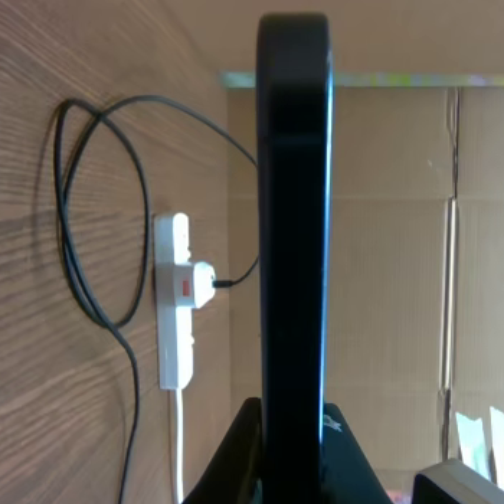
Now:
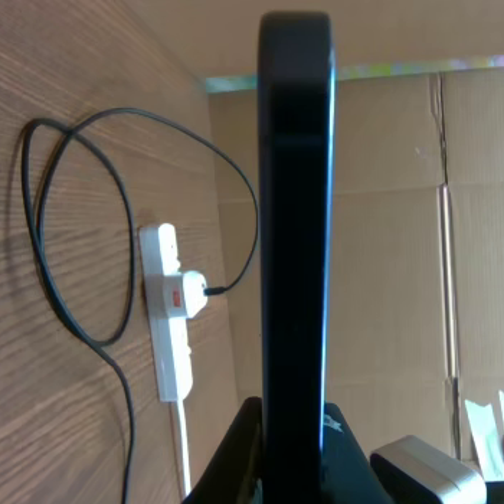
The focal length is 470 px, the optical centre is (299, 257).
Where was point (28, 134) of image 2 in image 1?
[61, 114]
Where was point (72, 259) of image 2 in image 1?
[91, 240]
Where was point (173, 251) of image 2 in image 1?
[185, 240]
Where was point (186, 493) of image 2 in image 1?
[178, 483]
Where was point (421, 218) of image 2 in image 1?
[427, 229]
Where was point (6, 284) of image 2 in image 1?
[29, 259]
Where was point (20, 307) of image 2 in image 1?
[41, 283]
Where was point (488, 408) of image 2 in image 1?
[478, 422]
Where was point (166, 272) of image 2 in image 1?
[177, 261]
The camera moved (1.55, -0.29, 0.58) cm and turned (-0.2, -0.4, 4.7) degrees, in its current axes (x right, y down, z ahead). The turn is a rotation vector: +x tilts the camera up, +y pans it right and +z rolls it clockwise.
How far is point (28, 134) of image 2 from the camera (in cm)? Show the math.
In image 1: (61, 114)
Lens distortion: small
Without the rotation = (61, 114) rotated by (0.2, 0.4, -4.7) degrees = (54, 133)
Disparity in x = 54 - 28 = 26 px
Pixels from centre = 54 - 299 = -245 px
Depth = (focal length * move right - pixels from centre * move ahead) / disparity = (470 * 1.55 - (-245) * 0.58) / 26 = (728.5 - (-142.1)) / 26 = 870.6 / 26 = 33.5 cm
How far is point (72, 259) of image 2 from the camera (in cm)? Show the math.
In image 1: (91, 240)
Lens distortion: small
Without the rotation = (91, 240) rotated by (0.2, 0.4, -4.7) degrees = (94, 255)
Disparity in x = 94 - 72 = 22 px
Pixels from centre = 94 - 299 = -205 px
Depth = (focal length * move right - pixels from centre * move ahead) / disparity = (470 * 1.55 - (-205) * 0.58) / 22 = (728.5 - (-118.9)) / 22 = 847.4 / 22 = 38.5 cm
